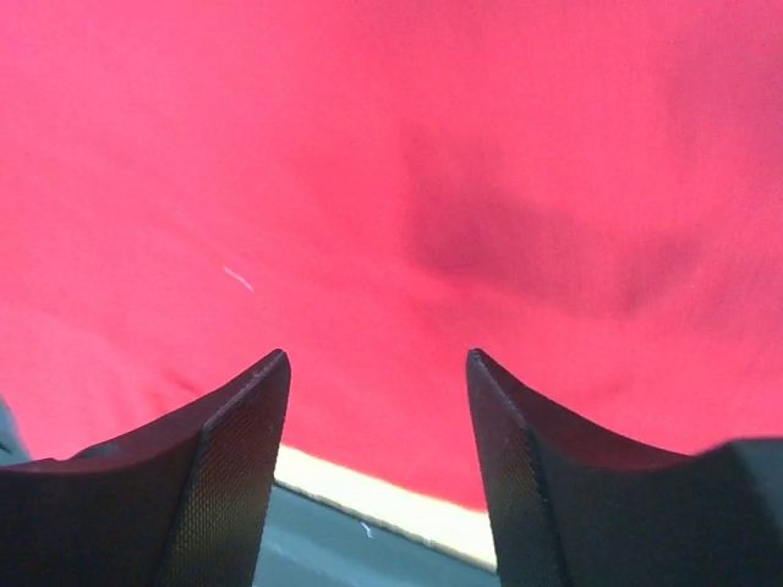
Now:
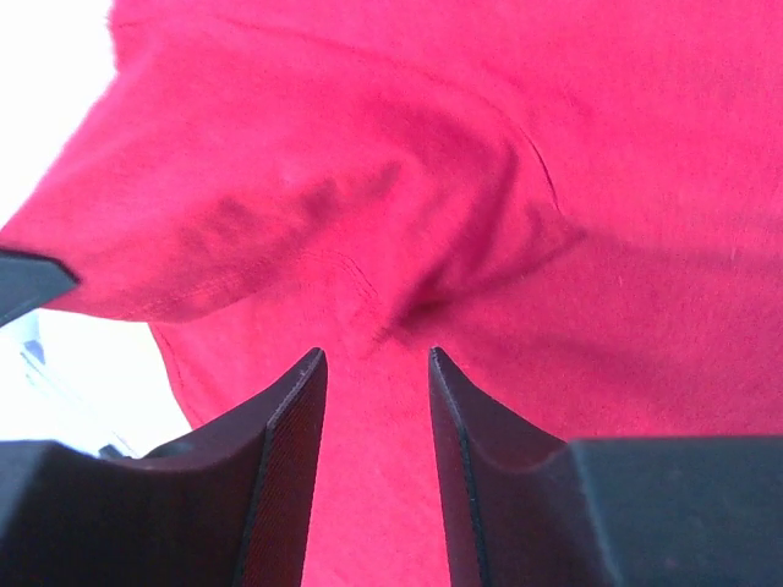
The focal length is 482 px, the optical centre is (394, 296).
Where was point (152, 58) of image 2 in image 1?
out of view
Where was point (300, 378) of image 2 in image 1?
on the gripper
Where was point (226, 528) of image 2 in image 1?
on the gripper
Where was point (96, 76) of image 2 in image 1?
out of view
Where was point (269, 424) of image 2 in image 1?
on the gripper
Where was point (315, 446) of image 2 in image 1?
on the gripper
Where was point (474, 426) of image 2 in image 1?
on the gripper
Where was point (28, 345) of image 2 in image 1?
out of view
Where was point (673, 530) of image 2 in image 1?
on the gripper
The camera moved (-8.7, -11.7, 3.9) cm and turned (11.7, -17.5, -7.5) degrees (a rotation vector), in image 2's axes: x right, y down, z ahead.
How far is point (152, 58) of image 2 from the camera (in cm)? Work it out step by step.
In image 1: out of view, so can't triangulate
Depth by eye: about 18.2 cm
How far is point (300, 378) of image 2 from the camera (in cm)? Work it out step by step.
In image 1: it moves with the camera, so can't triangulate
Depth by eye: about 11.8 cm
